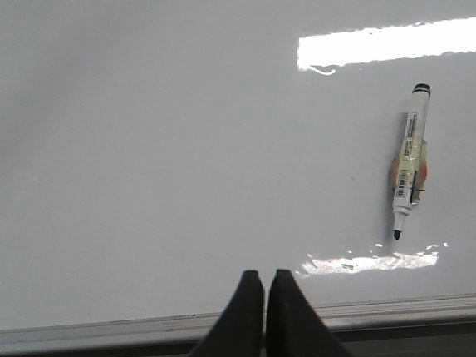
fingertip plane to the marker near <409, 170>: 221 mm.
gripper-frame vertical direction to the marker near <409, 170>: Down.
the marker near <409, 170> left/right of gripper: Right.
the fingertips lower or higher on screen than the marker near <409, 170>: Lower.
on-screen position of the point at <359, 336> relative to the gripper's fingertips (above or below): Below.
